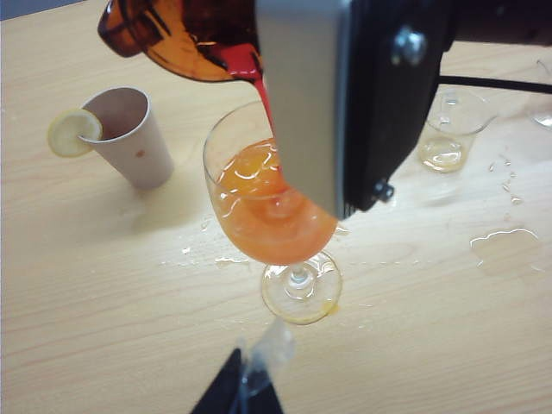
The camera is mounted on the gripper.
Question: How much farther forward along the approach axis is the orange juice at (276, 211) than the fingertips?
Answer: 0.110 m

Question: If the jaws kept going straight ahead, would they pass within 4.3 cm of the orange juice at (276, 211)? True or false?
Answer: true

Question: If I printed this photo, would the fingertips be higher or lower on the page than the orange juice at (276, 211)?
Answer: lower

